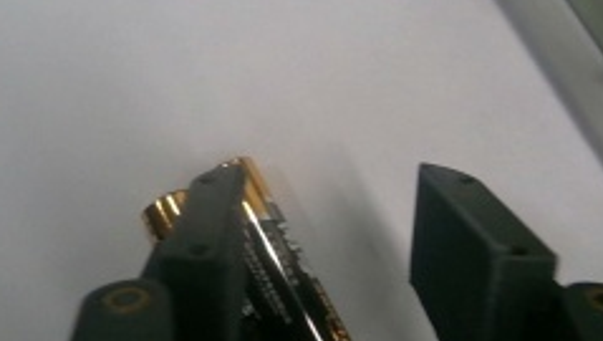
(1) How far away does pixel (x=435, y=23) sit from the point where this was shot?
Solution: Around 5.5 in.
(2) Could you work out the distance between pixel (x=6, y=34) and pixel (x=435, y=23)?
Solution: Around 4.4 in.
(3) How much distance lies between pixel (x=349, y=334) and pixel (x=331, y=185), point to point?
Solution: Around 1.4 in.
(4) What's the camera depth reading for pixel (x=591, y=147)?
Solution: Around 5.2 in.
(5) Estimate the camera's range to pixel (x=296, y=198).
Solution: Around 5.1 in.
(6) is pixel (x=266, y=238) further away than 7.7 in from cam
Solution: No.
